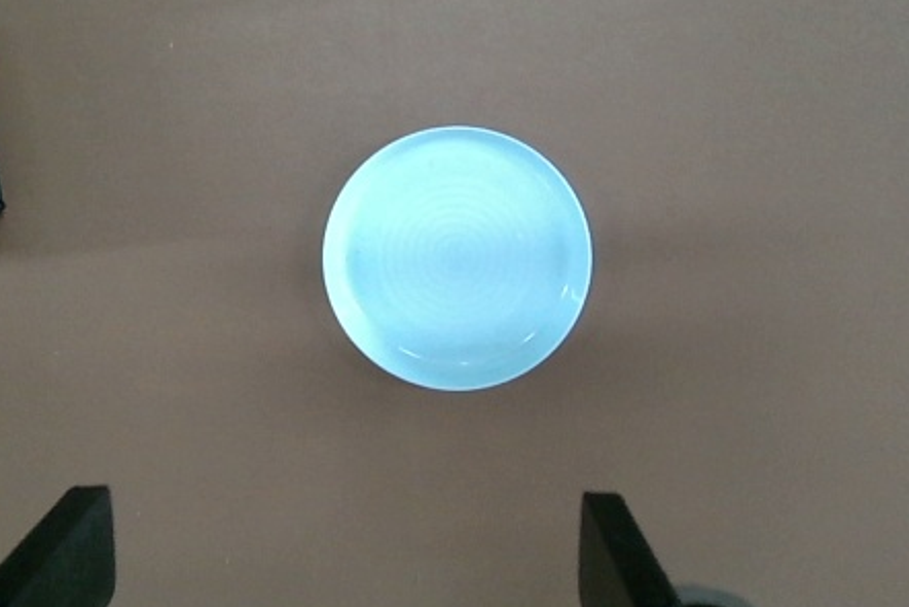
**Is the gripper's aim off the plate at pixel <455, 258> by no more than 30 mm? Format: JSON**
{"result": false}

**How far must the end effector move forward until its tips are level with the plate at pixel <455, 258> (mm)? A rough figure will do. Format: JSON**
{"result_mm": 403}

